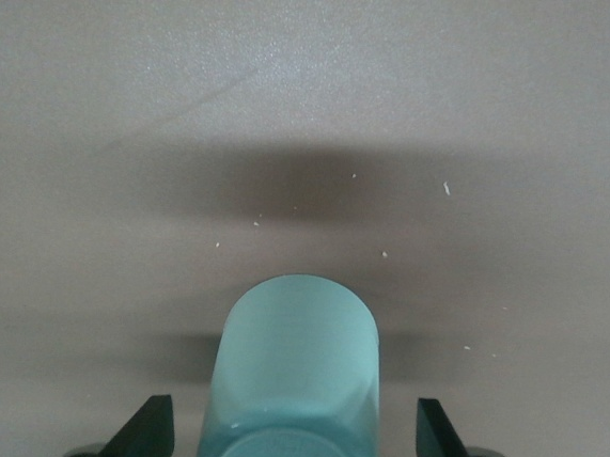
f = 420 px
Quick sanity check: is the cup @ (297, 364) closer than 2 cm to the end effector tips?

no

